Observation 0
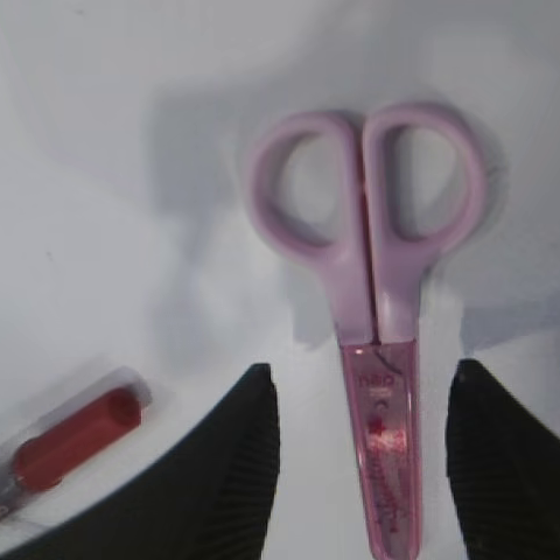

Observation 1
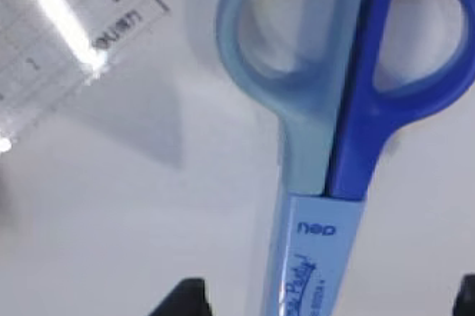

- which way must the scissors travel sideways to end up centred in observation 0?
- left
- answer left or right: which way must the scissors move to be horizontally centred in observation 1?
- left
